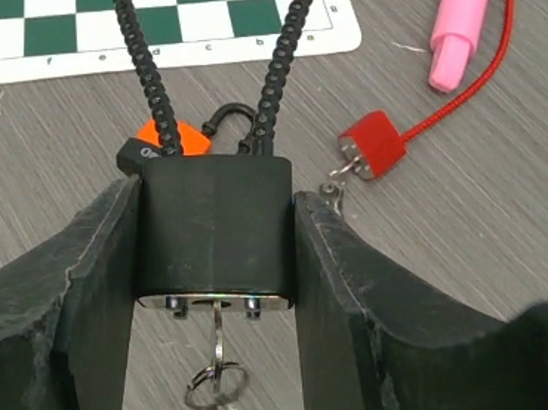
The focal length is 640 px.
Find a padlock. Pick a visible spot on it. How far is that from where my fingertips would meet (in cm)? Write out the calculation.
Where the fingertips would meet: pixel (216, 200), depth: about 14.9 cm
Padlock: pixel (372, 147), depth: about 39.3 cm
Ahead = object depth - fingertip depth = 39.3 - 14.9 = 24.4 cm
Right of the fingertips: about 9.0 cm
Down from the fingertips: about -0.5 cm
Total distance = sqrt(ahead^2 + right^2 + down^2) = sqrt(24.4^2 + 9.0^2 + (-0.5)^2) = 26.0 cm
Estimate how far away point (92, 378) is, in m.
0.09
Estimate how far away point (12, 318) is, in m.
0.07
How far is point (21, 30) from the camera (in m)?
0.46
